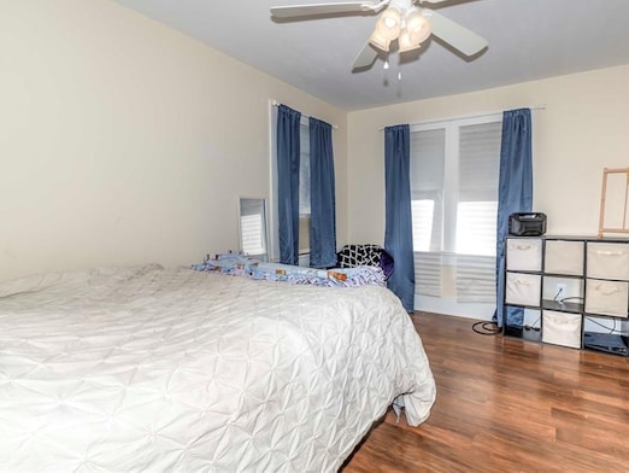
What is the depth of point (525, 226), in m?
3.160
